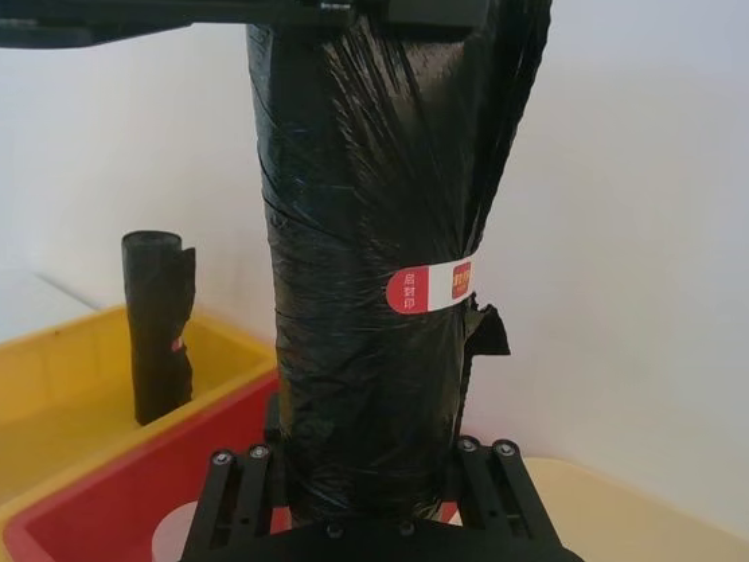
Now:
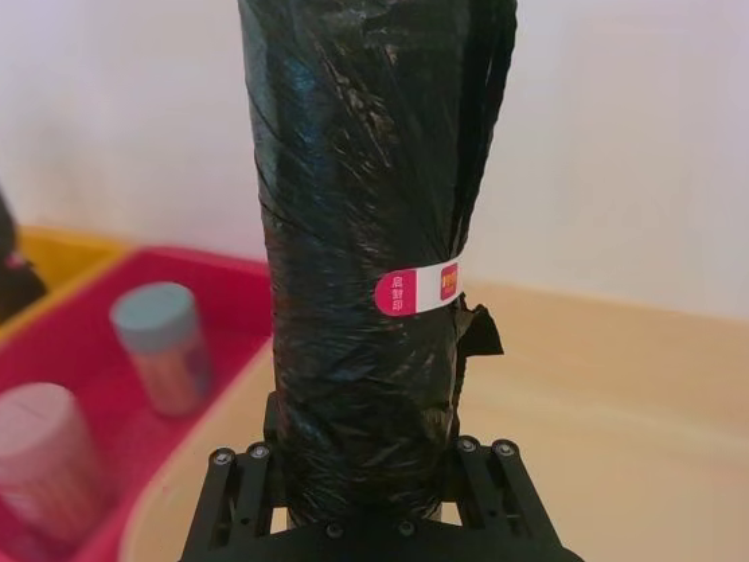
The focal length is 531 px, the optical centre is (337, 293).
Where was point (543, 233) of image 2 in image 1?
[691, 431]
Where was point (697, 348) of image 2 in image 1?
out of view
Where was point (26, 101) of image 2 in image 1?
[174, 171]
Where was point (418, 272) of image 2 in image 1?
moved
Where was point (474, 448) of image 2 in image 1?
on the gripper
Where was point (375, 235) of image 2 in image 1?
moved
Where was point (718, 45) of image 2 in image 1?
out of view
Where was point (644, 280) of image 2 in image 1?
out of view
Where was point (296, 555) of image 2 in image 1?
on the gripper
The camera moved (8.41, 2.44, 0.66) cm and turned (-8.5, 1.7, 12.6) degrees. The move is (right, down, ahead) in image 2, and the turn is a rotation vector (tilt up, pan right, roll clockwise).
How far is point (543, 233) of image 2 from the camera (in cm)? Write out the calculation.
In image 1: (691, 431)
Lens distortion: small
With the camera's turn undone = (691, 431) rotated by (8.5, -1.7, -12.6) degrees = (676, 273)
Shift in x = 676 - 543 = 133 px
Pixels from centre = 676 - 337 = 339 px
Depth = (focal length * move right - pixels from centre * move ahead) / shift = (531 * 8.41 - 339 * 0.66) / 133 = (4465.71 - 223.74) / 133 = 4241.97 / 133 = 31.9 cm
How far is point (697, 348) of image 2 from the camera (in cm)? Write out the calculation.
In image 1: out of view, so can't triangulate
Estimated depth ≈ 29.9 cm
